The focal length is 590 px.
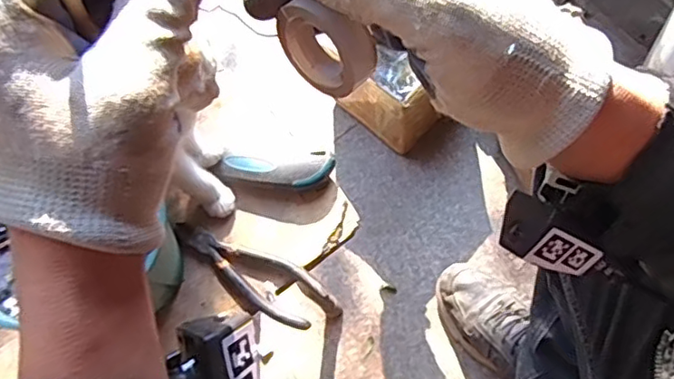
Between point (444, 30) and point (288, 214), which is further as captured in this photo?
point (288, 214)

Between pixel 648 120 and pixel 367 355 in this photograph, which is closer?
pixel 648 120

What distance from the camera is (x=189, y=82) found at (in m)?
0.39

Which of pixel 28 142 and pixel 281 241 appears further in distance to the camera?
pixel 281 241

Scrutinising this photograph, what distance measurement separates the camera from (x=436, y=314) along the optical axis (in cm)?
82.0

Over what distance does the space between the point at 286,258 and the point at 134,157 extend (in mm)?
351

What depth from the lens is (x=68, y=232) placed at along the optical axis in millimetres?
199

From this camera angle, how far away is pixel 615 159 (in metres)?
0.25

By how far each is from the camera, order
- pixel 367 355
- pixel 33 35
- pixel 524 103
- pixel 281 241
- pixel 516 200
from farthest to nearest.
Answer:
pixel 367 355 → pixel 281 241 → pixel 516 200 → pixel 524 103 → pixel 33 35

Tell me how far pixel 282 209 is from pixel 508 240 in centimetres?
31.1

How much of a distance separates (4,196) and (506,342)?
640mm

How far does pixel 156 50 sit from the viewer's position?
0.20 metres

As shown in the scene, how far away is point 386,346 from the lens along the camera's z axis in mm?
811

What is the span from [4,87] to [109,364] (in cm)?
10.0

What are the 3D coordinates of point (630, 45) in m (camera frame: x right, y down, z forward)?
(0.571, -0.280, 1.110)

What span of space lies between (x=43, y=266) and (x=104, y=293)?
0.89 inches

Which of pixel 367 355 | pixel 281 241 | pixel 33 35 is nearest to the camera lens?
pixel 33 35

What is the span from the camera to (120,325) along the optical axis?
0.22 meters

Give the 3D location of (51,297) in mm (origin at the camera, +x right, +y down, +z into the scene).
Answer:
(-97, 36, 210)

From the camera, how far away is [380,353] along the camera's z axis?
80.8cm

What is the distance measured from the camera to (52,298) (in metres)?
0.21

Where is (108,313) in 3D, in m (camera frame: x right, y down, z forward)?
(-0.081, 0.043, 0.219)

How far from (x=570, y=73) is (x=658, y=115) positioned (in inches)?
1.88
